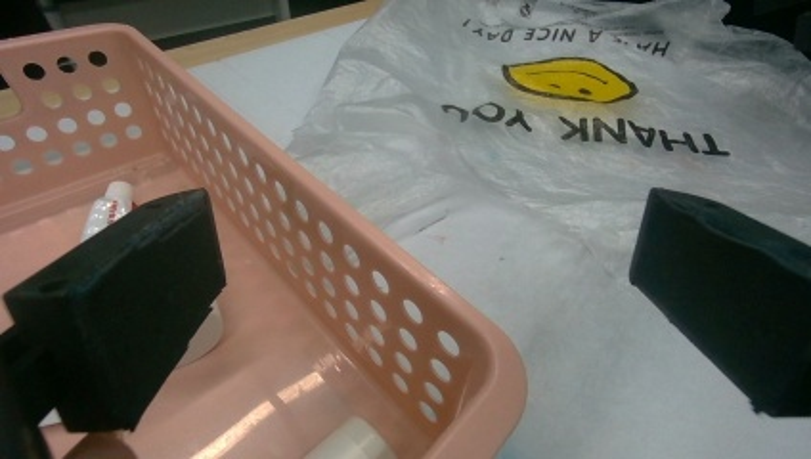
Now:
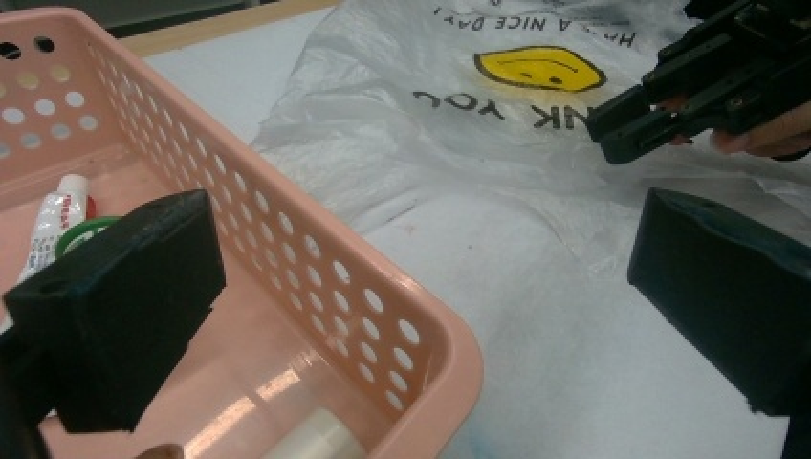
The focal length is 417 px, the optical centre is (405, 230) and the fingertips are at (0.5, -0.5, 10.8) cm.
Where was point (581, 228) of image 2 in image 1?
[613, 242]
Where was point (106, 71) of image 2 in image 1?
[153, 83]
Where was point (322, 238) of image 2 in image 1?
[361, 247]
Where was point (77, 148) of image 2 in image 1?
[123, 156]
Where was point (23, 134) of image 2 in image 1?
[75, 142]
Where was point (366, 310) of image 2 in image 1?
[403, 320]
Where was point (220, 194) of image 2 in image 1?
[259, 202]
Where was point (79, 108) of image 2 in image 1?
[126, 117]
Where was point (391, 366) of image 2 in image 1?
[426, 377]
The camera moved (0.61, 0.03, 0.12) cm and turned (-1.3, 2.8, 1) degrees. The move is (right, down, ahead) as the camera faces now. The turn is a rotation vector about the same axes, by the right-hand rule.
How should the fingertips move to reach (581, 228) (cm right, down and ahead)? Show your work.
In image 1: (613, 242)
Lens distortion: small
Corrected for the turn = (613, 242) rotated by (1.3, -2.8, -1) degrees = (588, 229)
Parallax in x = 588 - 581 = 7 px, too small to triangulate
Depth by eye ≈ 25.4 cm
Right of the camera = (x - centre x) * depth / focal length = (581 - 405) * 25.4 / 417 = 10.7 cm
Down from the camera = (y - centre y) * depth / focal length = (228 - 230) * 25.4 / 417 = -0.1 cm
From the fingertips = (right, down, depth) - fingertips = (10.7, -0.1, 25.4) - (0.5, -0.5, 10.8) = (10.2, 0.4, 14.6) cm
If I closed now, would that point be between the fingertips? no
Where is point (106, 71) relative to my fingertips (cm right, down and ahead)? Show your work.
In image 1: (153, 83)
Lens distortion: small
Corrected for the turn = (153, 83) rotated by (1.3, -2.8, -1) degrees = (119, 72)
Parallax in x = 119 - 106 = 13 px
Pixels from centre = 119 - 405 = -286 px
Depth = (focal length * move right - pixels from centre * move ahead) / parallax = (417 * 0.61 - (-286) * 0.12) / 13 = (254.37 - (-34.32)) / 13 = 288.69 / 13 = 22.2 cm
Right of the camera ≈ -16.2 cm
Down from the camera ≈ -8.6 cm
From the fingertips = (right, down, depth) - fingertips = (-16.2, -8.6, 22.2) - (0.5, -0.5, 10.8) = (-16.7, -8.1, 11.4) cm
If I closed now, would that point be between the fingertips? no
